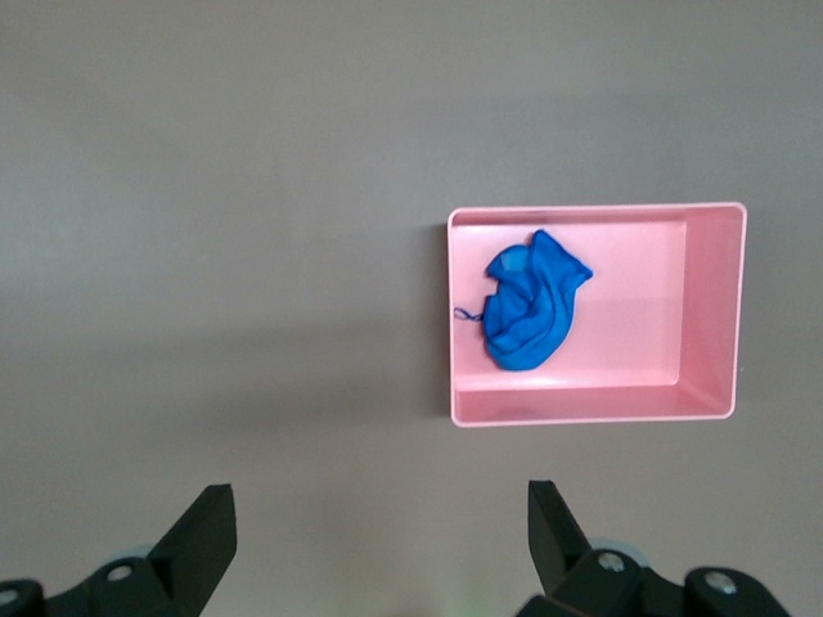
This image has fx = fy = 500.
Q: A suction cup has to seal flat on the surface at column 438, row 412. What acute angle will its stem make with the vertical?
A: 0 deg
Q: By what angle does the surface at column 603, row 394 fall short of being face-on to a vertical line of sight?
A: 81 deg
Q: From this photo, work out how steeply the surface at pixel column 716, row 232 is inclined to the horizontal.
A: 85 deg
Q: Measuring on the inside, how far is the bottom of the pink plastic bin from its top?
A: 9.4cm
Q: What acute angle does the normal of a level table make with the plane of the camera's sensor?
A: 82 deg
